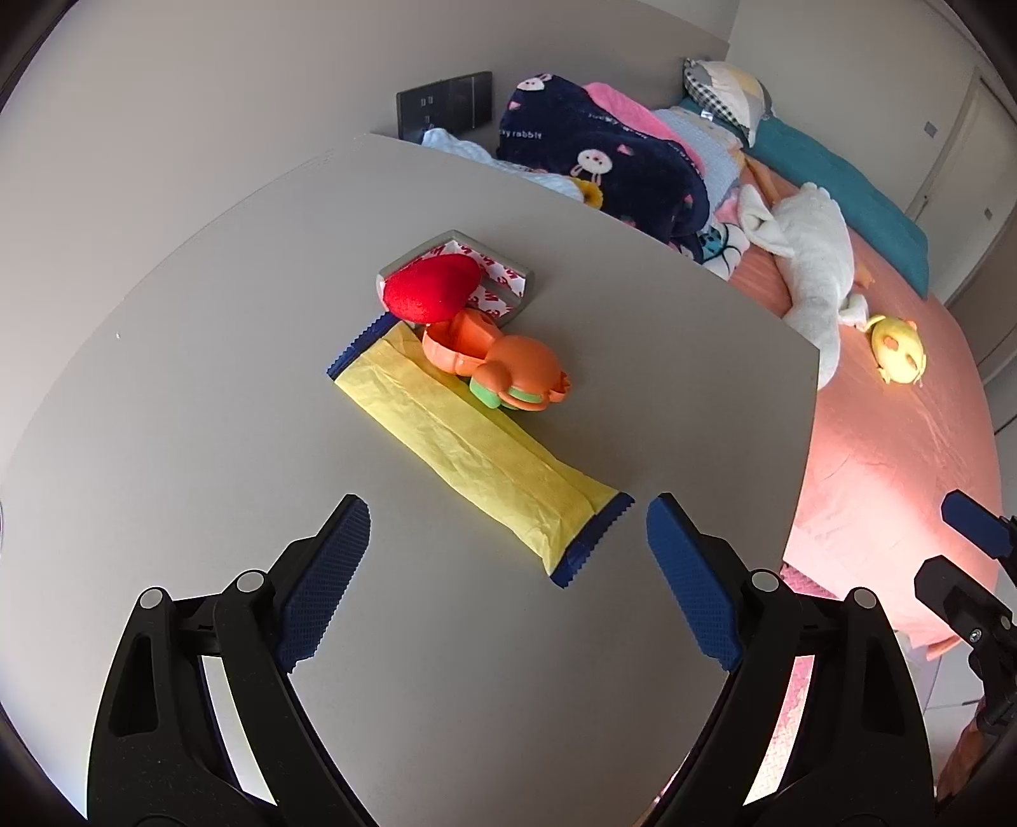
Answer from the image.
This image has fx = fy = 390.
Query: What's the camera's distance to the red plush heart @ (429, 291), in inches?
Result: 6.6
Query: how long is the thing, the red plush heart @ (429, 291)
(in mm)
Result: 49
